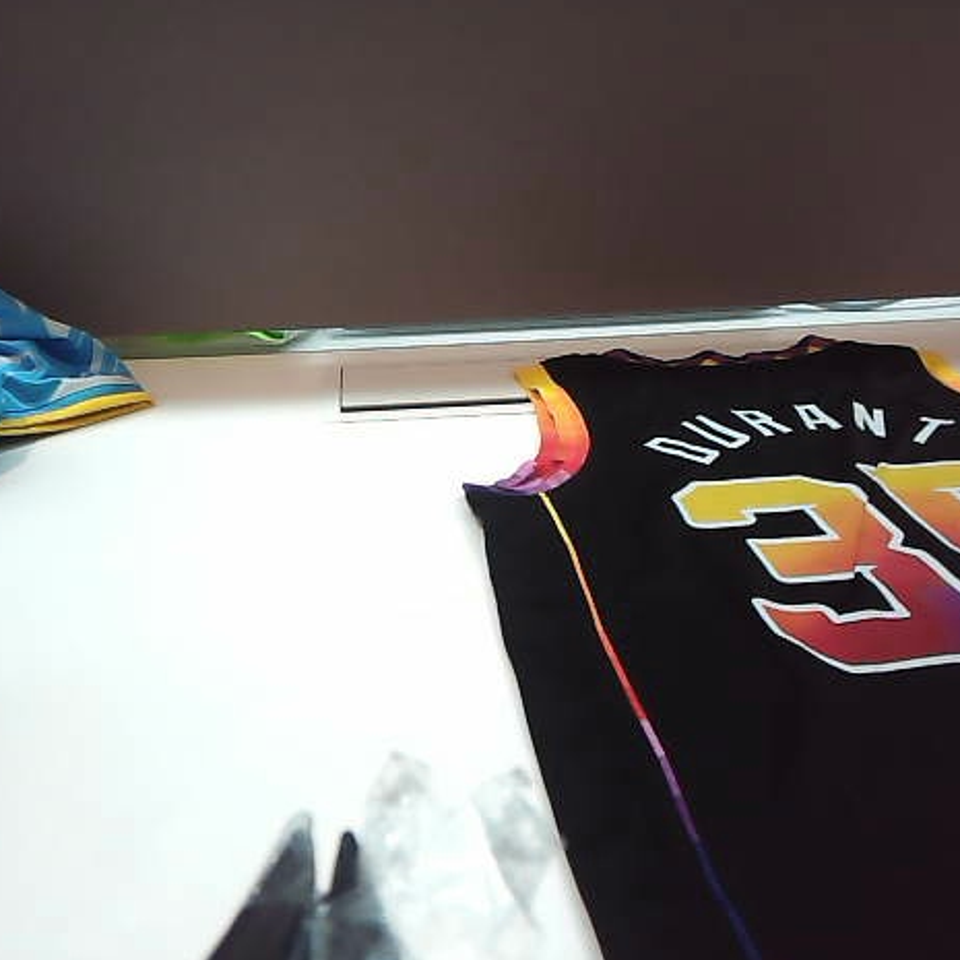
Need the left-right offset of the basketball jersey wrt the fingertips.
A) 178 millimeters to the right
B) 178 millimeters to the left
A
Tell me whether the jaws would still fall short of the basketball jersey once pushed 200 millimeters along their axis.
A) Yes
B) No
A
